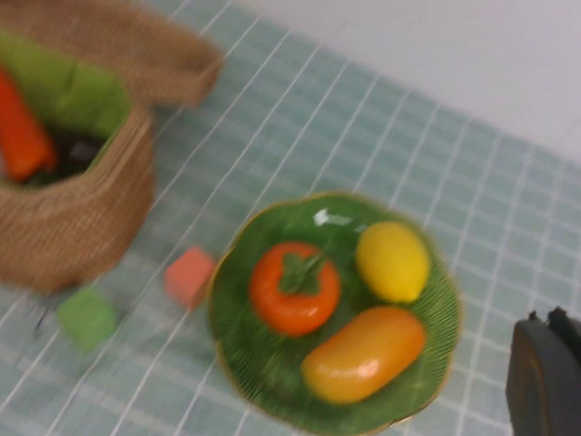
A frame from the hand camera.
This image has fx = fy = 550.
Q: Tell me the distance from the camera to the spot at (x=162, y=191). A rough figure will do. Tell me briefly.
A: The spot at (x=162, y=191) sits about 63 cm away.
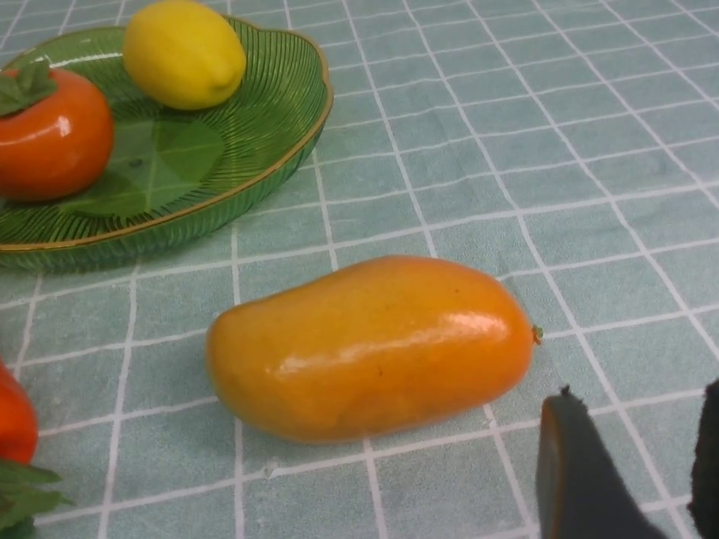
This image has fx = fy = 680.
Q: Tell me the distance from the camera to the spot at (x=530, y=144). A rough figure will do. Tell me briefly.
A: The spot at (x=530, y=144) sits about 39 cm away.
